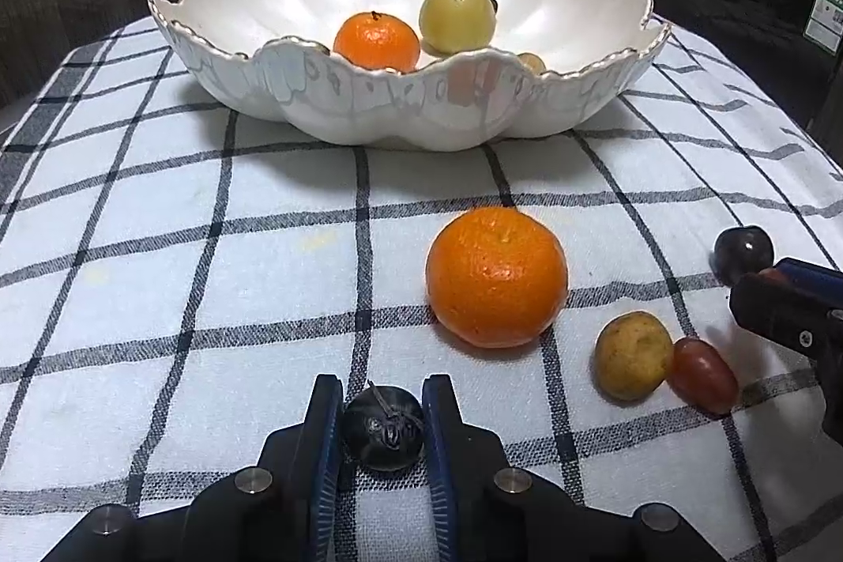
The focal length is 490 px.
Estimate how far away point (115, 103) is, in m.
0.260
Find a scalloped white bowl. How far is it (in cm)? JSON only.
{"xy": [279, 8], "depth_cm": 30.5}
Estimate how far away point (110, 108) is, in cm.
25.6
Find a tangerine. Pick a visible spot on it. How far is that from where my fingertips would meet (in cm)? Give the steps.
Where the fingertips would meet: at (380, 392), depth ≈ 13.1 cm
Tangerine: at (494, 265), depth ≈ 13.4 cm
Forward = object depth - fingertip depth = 13.4 - 13.1 = 0.3 cm
Right of the fingertips ≈ 3.2 cm
Down from the fingertips ≈ -3.5 cm
Total distance = √(forward² + right² + down²) = √(0.3² + 3.2² + (-3.5)²) = 4.8 cm
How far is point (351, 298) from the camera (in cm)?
16.7
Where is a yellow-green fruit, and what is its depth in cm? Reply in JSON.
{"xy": [634, 347], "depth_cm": 12.7}
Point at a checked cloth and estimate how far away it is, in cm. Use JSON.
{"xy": [152, 275], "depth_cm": 17.2}
